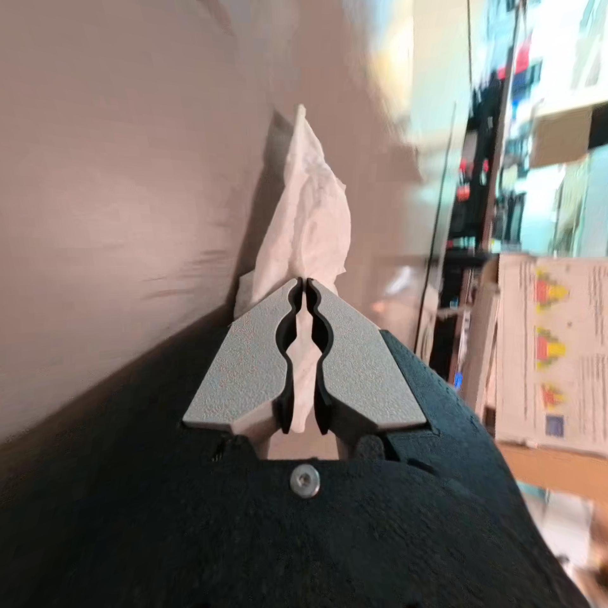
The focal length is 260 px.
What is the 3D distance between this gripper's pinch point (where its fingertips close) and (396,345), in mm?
78

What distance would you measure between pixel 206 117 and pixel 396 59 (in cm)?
24.9

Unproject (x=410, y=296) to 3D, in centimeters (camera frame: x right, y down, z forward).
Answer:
(16.7, -1.2, 39.9)

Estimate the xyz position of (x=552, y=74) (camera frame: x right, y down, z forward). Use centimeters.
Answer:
(329.3, -304.1, 338.1)

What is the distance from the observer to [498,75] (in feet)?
6.072

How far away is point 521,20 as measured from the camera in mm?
2715

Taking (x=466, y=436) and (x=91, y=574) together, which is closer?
(x=91, y=574)

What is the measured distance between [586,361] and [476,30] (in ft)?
2.457

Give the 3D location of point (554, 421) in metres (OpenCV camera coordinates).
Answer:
(0.361, 0.169, 0.368)

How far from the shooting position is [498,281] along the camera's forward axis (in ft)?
1.289

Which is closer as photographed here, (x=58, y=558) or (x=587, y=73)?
(x=58, y=558)

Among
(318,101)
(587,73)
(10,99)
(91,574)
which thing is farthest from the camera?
(587,73)

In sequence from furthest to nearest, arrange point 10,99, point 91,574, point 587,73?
1. point 587,73
2. point 10,99
3. point 91,574

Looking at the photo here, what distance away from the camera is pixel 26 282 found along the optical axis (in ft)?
0.213

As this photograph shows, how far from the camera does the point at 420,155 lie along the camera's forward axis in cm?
34.9

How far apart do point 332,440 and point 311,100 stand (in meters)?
0.252

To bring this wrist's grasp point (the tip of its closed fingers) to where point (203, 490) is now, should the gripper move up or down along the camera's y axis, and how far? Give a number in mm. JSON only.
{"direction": "down", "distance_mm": 50}

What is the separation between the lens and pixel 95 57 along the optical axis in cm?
7.0

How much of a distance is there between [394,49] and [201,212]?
270 mm

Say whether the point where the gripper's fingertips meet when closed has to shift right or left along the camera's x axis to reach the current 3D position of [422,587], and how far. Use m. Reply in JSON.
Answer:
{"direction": "right", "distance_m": 0.018}

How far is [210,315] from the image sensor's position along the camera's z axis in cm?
11.0

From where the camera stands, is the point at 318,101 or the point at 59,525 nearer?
the point at 59,525

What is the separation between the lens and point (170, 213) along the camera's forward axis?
9.1 centimetres

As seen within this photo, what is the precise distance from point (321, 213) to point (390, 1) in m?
0.227

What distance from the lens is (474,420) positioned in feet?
0.212

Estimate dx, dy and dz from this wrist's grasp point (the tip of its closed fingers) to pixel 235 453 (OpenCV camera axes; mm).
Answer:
(-15, 48, -96)

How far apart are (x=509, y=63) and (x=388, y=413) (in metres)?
2.488
